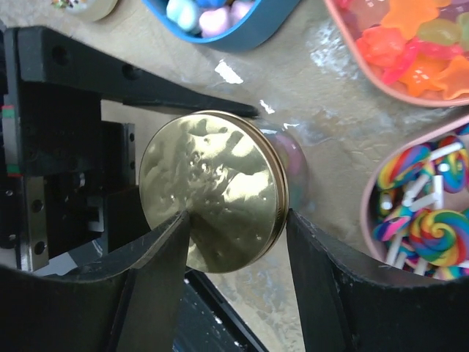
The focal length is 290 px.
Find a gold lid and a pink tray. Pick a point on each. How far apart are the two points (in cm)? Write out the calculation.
Gold lid: pixel (210, 165), depth ≈ 13.6 cm
Pink tray: pixel (427, 100), depth ≈ 11.3 cm
Difference across the image ≈ 9.1 cm
Depth difference = 13.6 - 11.3 = 2.3 cm
Total distance = √(difference across the image² + depth difference²) = √(9.1² + 2.3²) = 9.4 cm
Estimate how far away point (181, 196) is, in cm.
14.6
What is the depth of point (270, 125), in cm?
18.7
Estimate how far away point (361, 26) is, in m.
0.140
